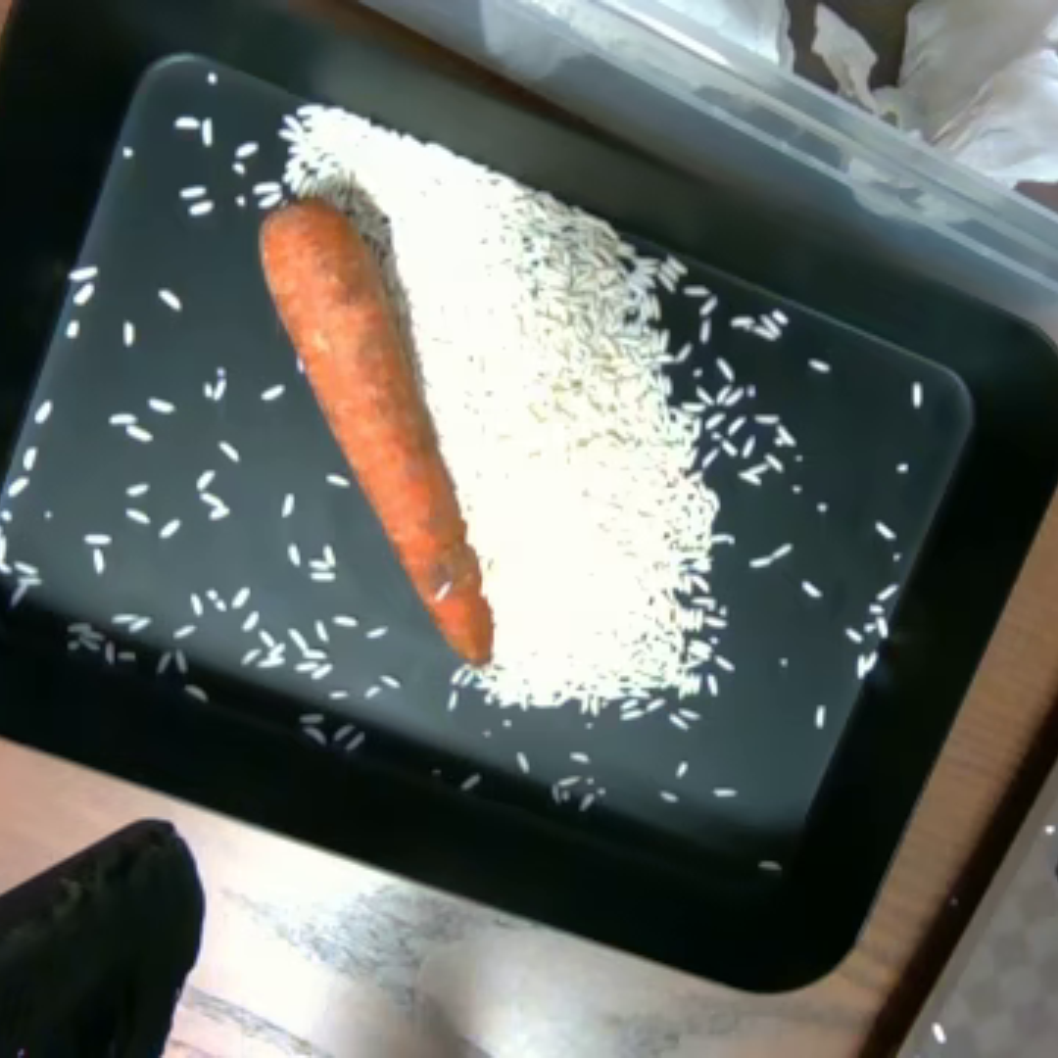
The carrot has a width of 2 centimetres.
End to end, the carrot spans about 13 centimetres.
